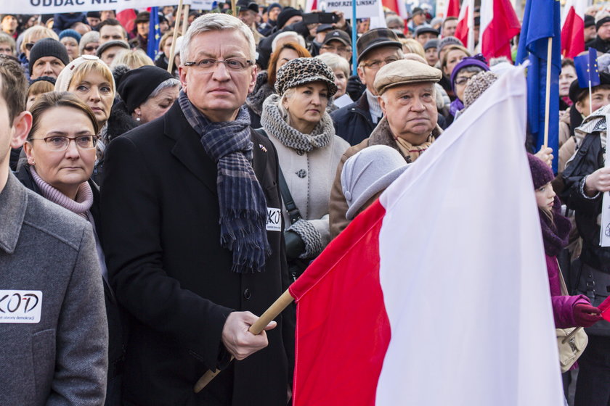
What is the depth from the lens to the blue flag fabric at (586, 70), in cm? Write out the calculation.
Edges: (583, 52), (588, 87)
Real size across the view ~ 26.7 cm
Apparent size = sqrt((588 - 583)**2 + (87 - 52)**2) = 35 px
Focal length ~ 750 px
Distance = focal length * real size / apparent size = 750 * 26.7 / 35 = 572.1 cm
